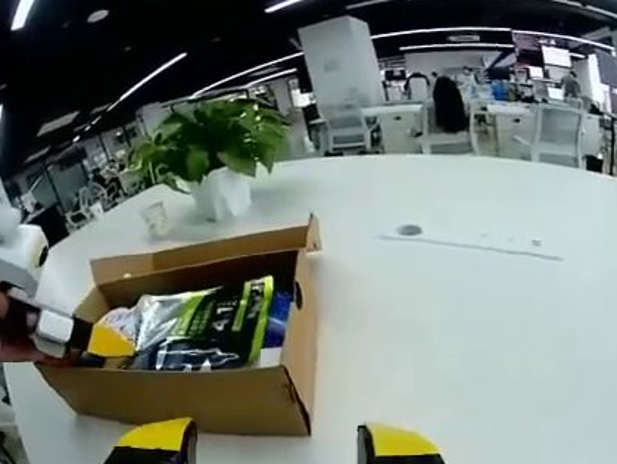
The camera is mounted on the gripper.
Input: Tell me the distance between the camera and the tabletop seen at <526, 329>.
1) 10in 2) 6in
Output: 1
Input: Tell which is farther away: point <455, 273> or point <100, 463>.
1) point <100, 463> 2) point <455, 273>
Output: 2
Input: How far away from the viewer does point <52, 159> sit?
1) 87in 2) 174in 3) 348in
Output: 2
